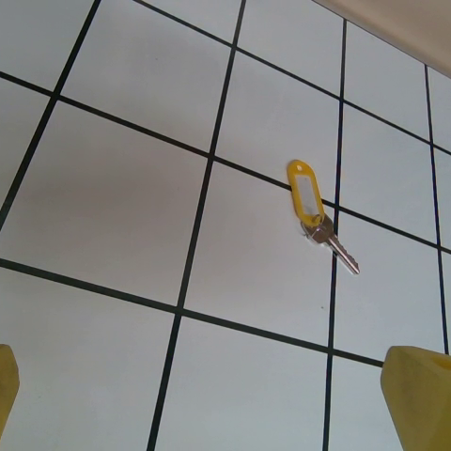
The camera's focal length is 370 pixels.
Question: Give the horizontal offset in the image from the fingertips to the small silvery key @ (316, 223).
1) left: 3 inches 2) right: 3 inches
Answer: 2

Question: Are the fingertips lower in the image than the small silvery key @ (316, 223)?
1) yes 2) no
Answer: 1

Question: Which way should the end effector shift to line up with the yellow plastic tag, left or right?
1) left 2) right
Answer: 2

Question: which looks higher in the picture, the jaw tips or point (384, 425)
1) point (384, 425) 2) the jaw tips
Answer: 2

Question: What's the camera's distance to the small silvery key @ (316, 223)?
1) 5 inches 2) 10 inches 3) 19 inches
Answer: 2

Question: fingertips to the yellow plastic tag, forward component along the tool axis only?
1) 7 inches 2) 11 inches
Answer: 1

